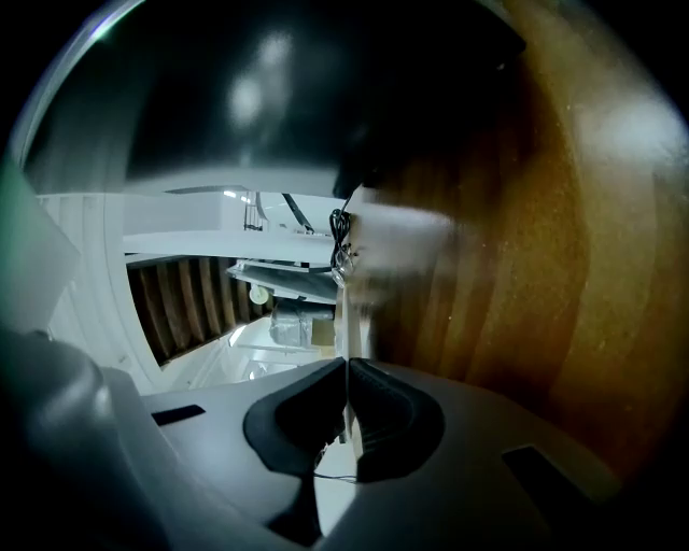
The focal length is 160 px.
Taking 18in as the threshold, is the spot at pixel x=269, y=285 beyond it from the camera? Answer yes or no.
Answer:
Yes.
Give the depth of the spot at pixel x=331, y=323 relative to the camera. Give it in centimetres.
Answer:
Approximately 194.8cm.
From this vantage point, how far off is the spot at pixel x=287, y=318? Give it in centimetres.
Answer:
Approximately 208.6cm.
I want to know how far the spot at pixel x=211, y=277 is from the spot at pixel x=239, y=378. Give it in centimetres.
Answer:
Approximately 243.3cm.
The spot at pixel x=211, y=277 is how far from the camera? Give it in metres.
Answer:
Approximately 1.988m.
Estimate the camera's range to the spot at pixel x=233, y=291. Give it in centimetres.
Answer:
Approximately 233.8cm.
